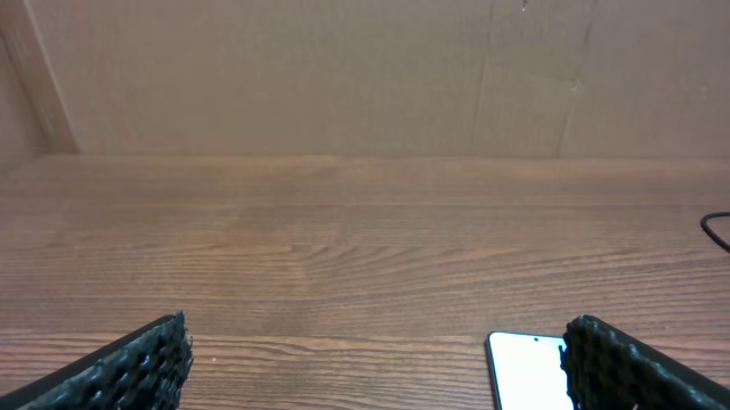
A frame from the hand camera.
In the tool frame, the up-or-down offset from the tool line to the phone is 6.0 inches down.
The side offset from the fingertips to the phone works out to 4.6 inches to the right.
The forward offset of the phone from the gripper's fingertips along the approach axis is 4.4 inches.
